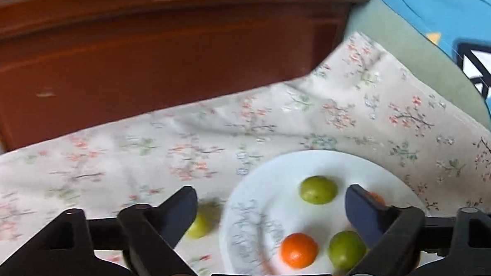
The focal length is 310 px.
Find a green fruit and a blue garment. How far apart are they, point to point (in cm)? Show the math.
Green fruit: pixel (317, 190), depth ≈ 27.4 cm
Blue garment: pixel (448, 4), depth ≈ 29.9 cm
Difference in the image plane ≈ 25.3 cm
Depth difference = 29.9 − 27.4 = 2.5 cm
Distance = √(difference in the image plane² + depth difference²) = √(25.3² + 2.5²) = 25.4 cm
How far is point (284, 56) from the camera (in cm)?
39.4
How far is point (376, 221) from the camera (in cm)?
11.1
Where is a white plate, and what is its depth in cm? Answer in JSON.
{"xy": [263, 210], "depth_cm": 26.8}
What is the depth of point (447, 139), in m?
0.330
